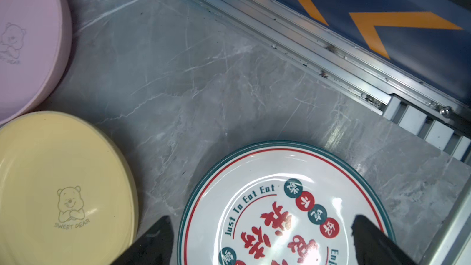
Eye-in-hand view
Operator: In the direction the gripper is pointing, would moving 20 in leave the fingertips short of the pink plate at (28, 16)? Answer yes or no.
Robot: no
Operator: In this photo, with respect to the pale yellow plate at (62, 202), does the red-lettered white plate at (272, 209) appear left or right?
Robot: right
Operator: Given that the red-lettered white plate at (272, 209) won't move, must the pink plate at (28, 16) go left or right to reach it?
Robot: right
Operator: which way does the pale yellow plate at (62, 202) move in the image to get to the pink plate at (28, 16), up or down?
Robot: up
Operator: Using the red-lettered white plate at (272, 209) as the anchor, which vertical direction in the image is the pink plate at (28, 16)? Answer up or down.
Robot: up
